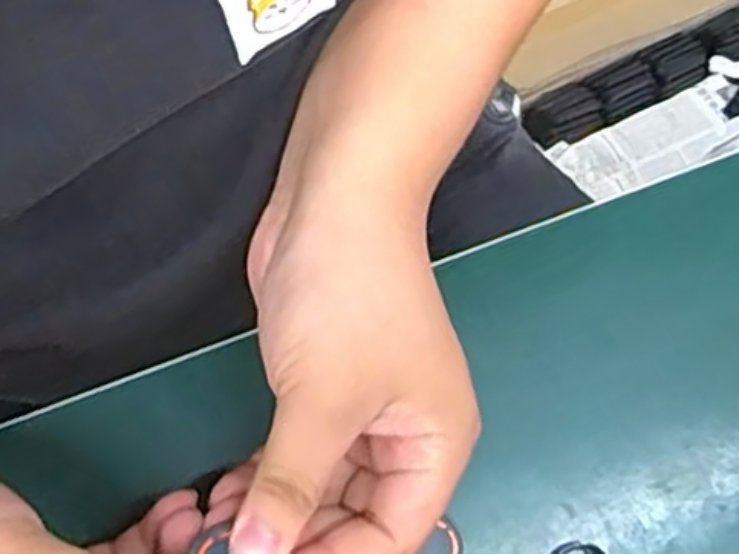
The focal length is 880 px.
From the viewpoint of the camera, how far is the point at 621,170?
100.3 centimetres

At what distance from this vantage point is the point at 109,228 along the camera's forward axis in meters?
0.32

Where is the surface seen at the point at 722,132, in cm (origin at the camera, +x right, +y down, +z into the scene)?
(41.3, -16.9, 102.5)

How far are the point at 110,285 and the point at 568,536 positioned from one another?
7.82 inches

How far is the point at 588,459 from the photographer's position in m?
0.35

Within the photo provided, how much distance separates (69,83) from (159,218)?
8.6 cm

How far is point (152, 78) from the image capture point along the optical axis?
0.26 m

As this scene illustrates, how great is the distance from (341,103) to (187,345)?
4.83 inches

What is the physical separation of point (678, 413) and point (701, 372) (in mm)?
21

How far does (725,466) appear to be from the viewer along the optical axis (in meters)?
0.35

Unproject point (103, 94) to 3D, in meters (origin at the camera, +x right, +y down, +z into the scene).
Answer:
(-0.075, -0.052, 0.252)

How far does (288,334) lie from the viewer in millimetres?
260

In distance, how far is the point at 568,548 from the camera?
0.34 meters

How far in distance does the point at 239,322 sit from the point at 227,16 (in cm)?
13.7

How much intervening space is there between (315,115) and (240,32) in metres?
0.04

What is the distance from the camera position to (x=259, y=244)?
0.30m

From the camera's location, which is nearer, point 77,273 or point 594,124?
point 77,273

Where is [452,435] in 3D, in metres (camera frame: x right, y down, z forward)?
(0.026, 0.049, 0.275)

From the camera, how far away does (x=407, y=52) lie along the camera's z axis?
0.29m
